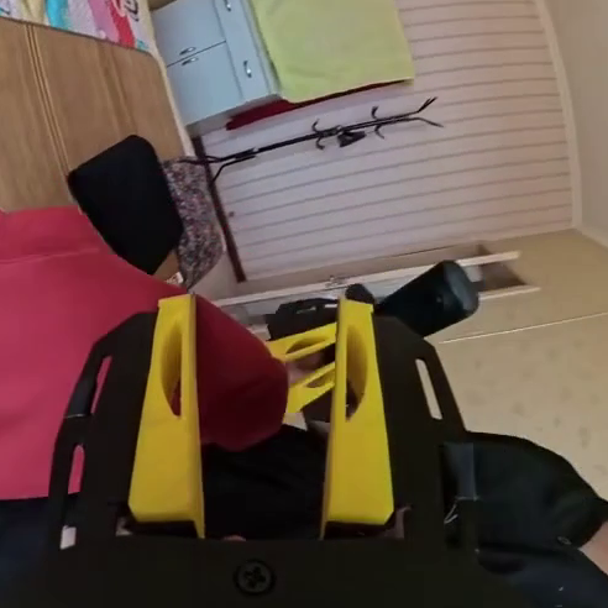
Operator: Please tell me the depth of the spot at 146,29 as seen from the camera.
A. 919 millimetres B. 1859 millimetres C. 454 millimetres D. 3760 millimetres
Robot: A
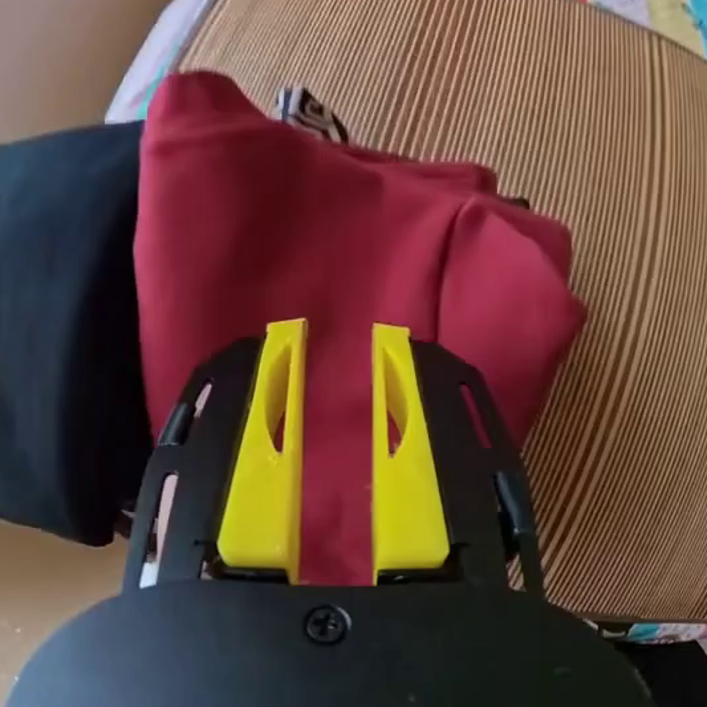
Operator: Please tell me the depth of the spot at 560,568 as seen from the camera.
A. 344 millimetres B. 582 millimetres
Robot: A
